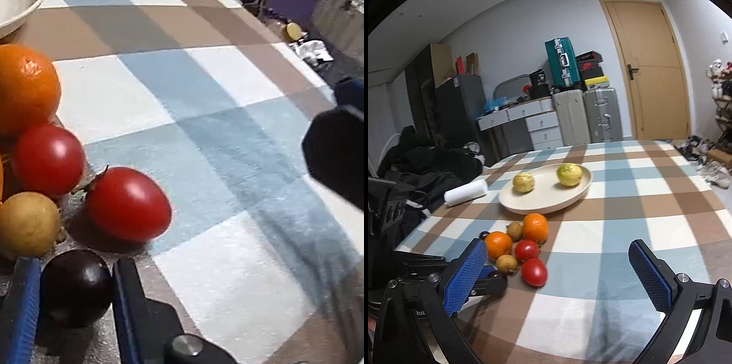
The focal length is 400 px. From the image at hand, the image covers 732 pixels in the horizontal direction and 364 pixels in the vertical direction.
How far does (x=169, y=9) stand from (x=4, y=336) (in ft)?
1.209

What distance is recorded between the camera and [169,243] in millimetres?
196

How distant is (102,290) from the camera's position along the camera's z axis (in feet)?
0.397

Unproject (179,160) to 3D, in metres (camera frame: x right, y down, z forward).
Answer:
(-0.001, -0.013, 0.238)

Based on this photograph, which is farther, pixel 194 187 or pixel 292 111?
pixel 292 111

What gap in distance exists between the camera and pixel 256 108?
32.1 centimetres

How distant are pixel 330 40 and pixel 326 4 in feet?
0.406

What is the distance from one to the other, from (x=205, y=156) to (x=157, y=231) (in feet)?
0.291

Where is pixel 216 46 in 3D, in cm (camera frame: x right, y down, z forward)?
(3.7, -12.7, 36.5)

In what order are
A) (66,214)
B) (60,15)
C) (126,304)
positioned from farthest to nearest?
(60,15) > (66,214) > (126,304)

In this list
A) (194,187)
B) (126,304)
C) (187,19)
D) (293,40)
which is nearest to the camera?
(126,304)

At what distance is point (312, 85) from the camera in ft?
1.346

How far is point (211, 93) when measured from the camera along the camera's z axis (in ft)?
0.996

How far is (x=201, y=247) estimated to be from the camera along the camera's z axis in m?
0.204

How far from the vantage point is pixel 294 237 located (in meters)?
0.242

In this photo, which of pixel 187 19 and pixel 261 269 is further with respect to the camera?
pixel 187 19

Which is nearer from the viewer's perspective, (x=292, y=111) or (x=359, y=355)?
(x=359, y=355)

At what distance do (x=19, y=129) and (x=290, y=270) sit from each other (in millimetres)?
166

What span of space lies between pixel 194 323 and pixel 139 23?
0.259 metres

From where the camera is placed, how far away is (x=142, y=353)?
0.079 meters

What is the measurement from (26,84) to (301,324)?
0.611 feet

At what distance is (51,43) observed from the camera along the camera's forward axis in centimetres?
25.9

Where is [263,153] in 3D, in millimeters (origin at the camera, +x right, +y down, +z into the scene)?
(59, -20, 283)
